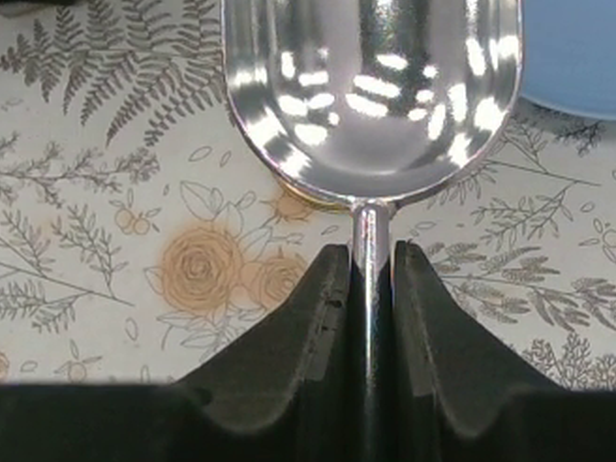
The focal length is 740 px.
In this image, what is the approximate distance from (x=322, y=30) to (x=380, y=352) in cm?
5.9

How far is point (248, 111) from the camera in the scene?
14.0cm

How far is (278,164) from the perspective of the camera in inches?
5.46

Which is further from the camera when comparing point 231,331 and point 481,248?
point 231,331

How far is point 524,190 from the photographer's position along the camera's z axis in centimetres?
33.6

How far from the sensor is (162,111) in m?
0.38

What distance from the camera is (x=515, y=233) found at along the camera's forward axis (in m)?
0.33

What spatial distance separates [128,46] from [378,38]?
0.28 meters

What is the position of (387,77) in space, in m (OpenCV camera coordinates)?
(0.015, -0.028, 0.135)

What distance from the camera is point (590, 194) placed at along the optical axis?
1.079 feet

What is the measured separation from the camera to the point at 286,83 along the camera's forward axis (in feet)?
0.45

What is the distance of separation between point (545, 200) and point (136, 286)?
0.20 m

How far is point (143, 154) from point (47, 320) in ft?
0.31

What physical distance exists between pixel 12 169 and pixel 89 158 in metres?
0.04

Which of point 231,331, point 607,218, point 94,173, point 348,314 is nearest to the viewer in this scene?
point 348,314

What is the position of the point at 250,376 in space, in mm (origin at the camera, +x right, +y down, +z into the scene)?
(-6, 16, 84)

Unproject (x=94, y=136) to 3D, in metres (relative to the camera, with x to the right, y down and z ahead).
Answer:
(-0.109, -0.049, 0.387)

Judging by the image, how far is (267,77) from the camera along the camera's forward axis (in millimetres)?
139

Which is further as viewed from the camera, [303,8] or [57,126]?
[57,126]

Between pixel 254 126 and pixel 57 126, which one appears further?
pixel 57 126

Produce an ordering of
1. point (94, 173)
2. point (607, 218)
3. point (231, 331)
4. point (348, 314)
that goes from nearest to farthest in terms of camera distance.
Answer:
point (348, 314) < point (607, 218) < point (231, 331) < point (94, 173)

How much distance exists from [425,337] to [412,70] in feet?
0.19

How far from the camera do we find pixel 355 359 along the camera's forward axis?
0.395ft
